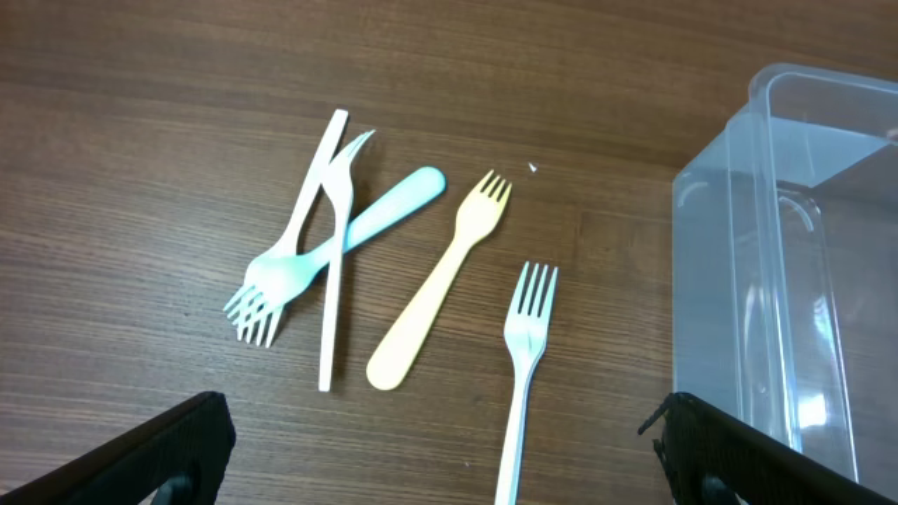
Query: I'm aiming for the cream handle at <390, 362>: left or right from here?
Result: left
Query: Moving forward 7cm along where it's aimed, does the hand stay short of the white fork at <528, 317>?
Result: yes
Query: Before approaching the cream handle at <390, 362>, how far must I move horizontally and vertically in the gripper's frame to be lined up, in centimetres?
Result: 3.4cm to the left and 10.2cm down
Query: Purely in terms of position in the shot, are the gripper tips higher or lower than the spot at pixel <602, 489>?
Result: higher
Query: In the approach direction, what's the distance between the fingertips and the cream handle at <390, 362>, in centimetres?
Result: 14.0cm
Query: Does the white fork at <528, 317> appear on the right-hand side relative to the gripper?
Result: yes
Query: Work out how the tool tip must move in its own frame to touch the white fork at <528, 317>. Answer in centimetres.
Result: 4.9cm to the right, 8.7cm down and 16.6cm forward
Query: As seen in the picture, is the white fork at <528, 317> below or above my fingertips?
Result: above
